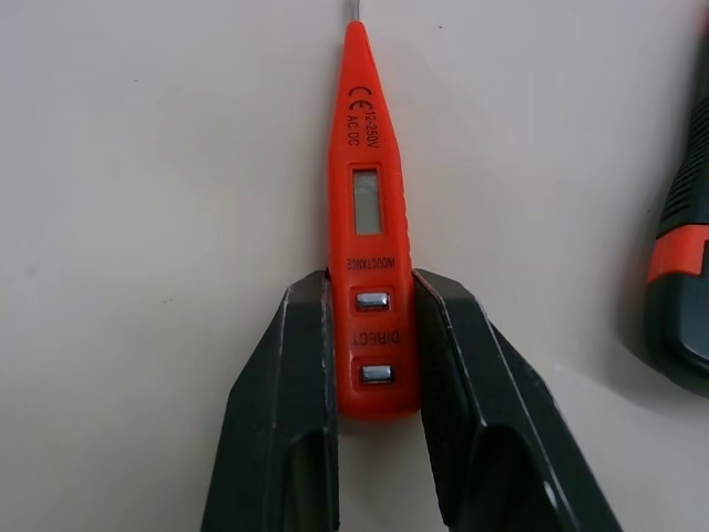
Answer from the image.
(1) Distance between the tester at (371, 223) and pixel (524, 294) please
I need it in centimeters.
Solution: 3.8 cm
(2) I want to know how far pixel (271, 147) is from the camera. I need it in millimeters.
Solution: 106 mm
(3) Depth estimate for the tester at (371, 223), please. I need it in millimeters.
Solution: 93 mm
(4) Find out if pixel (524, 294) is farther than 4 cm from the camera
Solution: yes
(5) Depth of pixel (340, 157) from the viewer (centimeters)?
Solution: 9.9 cm
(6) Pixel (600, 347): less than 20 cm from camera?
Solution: yes
